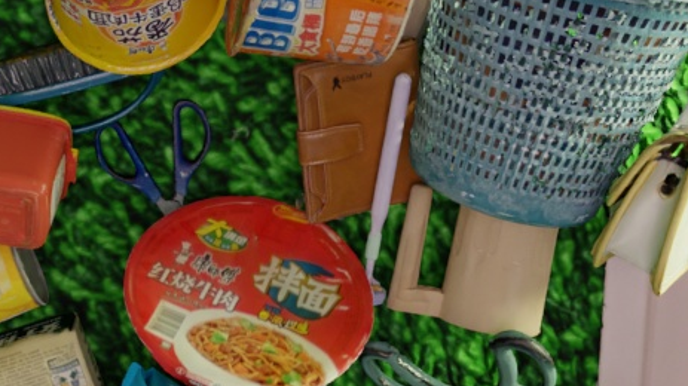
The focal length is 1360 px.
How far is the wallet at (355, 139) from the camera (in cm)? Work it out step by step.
Edges: (415, 41), (311, 221)
True size ≈ 16.1 cm
Apparent size = √((415 - 311)² + (221 - 41)²) = 208 px
Depth = focal length × true size / apparent size = 1360 × 16.1 / 208 = 105.3 cm
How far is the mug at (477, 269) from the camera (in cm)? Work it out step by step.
Edges: (398, 244), (549, 282)
True size ≈ 12.4 cm
Apparent size = √((549 - 398)² + (282 - 244)²) = 156 px
Depth = focal length × true size / apparent size = 1360 × 12.4 / 156 = 108.1 cm
